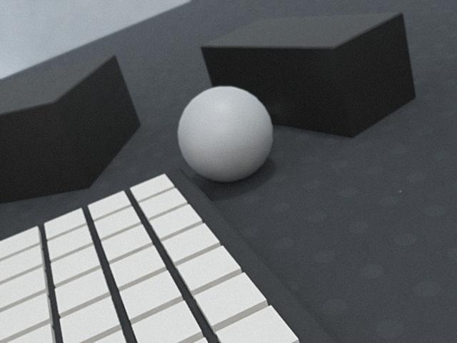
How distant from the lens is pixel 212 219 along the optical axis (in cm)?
21.0

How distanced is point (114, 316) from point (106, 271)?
3.3cm

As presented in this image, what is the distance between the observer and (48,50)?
4.474 m

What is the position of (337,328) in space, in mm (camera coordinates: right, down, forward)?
(30, 44, 163)

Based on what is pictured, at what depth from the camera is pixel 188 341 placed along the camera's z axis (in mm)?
151

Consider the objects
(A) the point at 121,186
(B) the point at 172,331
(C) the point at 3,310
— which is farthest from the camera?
(A) the point at 121,186

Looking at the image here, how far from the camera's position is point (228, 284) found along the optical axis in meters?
0.166

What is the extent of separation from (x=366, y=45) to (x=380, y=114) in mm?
35

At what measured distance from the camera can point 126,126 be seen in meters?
0.365

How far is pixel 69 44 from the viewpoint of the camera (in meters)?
4.373

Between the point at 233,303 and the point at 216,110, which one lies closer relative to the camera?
the point at 233,303

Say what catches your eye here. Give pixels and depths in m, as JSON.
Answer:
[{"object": "block", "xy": [318, 69], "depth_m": 0.270}, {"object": "box", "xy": [62, 128], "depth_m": 0.297}]

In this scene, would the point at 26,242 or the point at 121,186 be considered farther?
the point at 121,186

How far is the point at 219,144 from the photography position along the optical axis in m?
0.244

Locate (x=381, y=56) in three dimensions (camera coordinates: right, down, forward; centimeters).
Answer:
(7.2, -5.5, 27.6)

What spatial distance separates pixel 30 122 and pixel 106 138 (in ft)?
0.162

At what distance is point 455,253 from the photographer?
178mm

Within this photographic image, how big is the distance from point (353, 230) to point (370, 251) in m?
0.016
